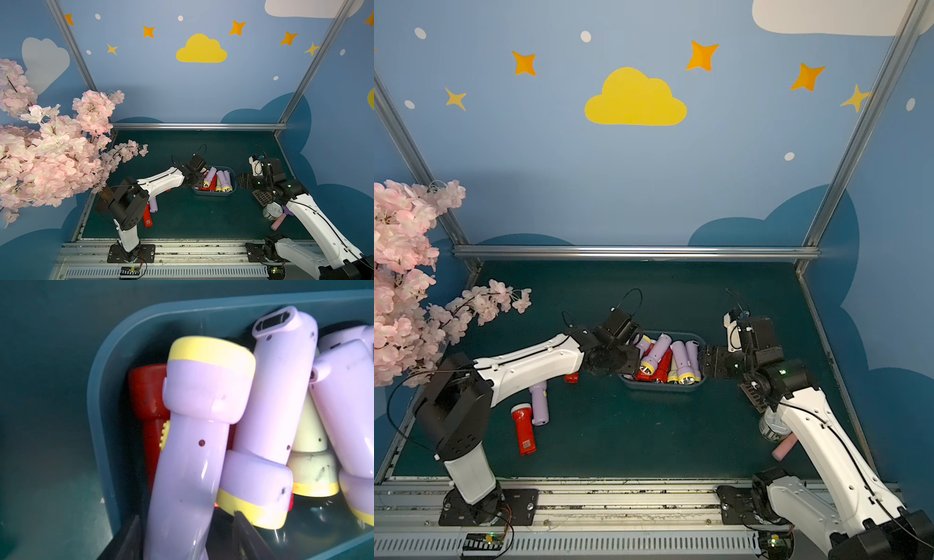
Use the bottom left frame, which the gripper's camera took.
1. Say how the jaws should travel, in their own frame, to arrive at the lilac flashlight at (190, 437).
The fingertips need to go 0.2 cm to the right, 3.8 cm up and 0.9 cm forward.
